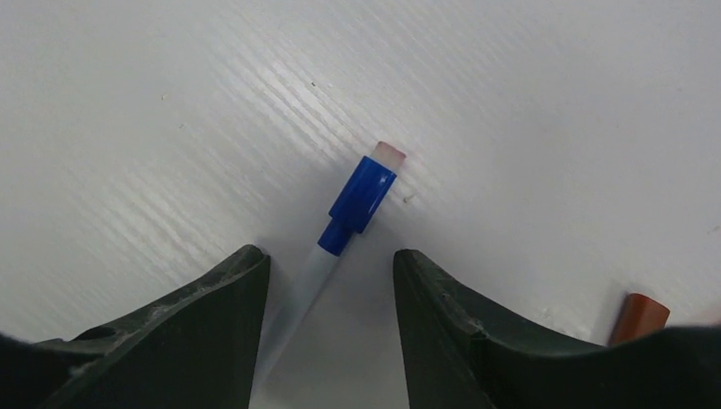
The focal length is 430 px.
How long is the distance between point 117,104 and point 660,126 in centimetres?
18.7

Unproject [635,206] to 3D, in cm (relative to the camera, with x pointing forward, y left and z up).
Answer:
(15.5, -9.5, -0.1)

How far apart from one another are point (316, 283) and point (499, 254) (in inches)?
2.51

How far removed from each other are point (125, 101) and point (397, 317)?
11.8 centimetres

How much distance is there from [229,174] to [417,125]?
2.60 inches

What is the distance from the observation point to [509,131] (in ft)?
0.49

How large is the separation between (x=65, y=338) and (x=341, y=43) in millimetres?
140

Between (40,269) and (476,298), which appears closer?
(476,298)

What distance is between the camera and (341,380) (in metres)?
0.15

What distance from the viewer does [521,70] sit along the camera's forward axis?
15.0 cm

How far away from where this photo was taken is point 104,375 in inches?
1.75

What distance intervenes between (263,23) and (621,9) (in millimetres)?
122

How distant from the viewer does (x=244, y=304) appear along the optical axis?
112 mm

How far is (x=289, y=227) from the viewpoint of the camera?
0.15 meters

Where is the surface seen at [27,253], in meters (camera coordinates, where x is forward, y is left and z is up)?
(0.143, 0.116, -0.017)

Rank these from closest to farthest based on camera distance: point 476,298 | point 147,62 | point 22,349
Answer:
point 22,349, point 476,298, point 147,62

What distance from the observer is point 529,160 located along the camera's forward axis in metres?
0.15

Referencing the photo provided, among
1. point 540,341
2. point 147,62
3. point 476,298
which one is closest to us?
point 540,341

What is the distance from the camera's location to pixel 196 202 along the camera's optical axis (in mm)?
145

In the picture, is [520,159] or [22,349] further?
[520,159]

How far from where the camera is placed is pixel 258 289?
5.20 inches

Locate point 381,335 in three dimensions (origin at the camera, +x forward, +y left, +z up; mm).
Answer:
(151, -7, -45)

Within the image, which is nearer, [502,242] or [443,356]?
[443,356]
